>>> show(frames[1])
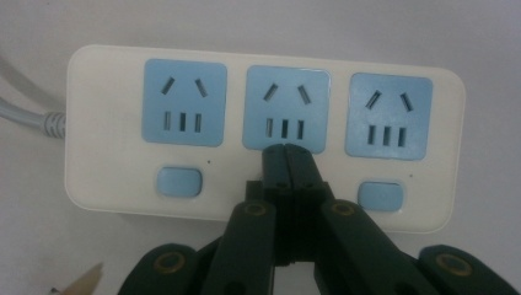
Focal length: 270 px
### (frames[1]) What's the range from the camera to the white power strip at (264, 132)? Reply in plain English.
It's 109mm away.

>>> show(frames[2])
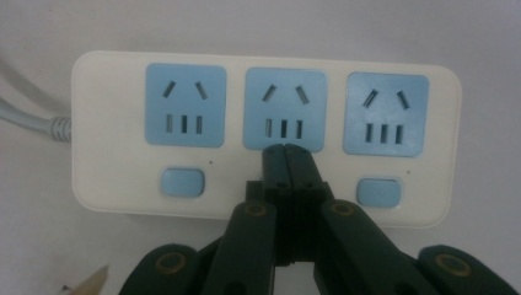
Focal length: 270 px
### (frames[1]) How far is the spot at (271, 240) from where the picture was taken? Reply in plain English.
Roughly 60mm from the viewpoint.

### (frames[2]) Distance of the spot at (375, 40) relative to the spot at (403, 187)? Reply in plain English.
roughly 77mm

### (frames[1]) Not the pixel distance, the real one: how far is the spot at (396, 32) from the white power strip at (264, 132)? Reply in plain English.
It comes to 90mm.

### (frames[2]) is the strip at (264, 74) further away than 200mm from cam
nope

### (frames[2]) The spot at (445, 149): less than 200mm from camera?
yep

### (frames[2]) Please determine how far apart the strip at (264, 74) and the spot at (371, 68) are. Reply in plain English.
The distance is about 44mm.

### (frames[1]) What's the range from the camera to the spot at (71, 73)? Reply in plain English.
Close to 109mm.

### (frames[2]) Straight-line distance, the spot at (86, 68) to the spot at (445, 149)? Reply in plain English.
Approximately 155mm.

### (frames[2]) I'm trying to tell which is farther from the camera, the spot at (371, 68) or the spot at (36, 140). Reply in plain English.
Farther: the spot at (36, 140)

